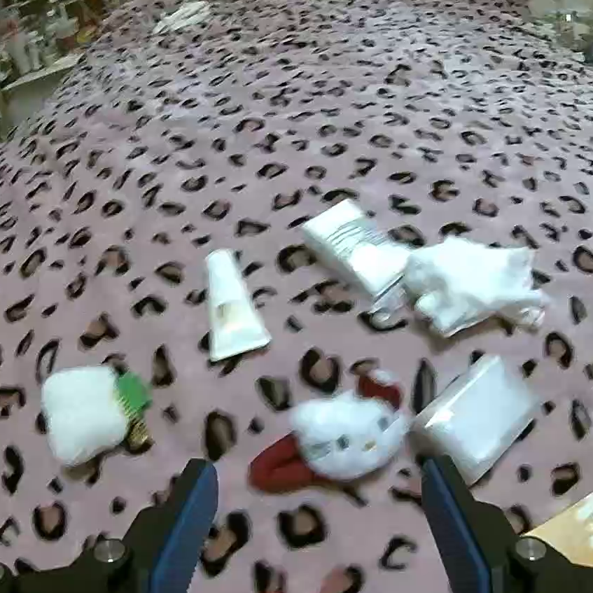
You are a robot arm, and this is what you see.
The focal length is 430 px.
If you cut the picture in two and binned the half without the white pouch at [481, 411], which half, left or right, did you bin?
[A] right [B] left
B
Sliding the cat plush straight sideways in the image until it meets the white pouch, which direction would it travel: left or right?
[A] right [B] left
A
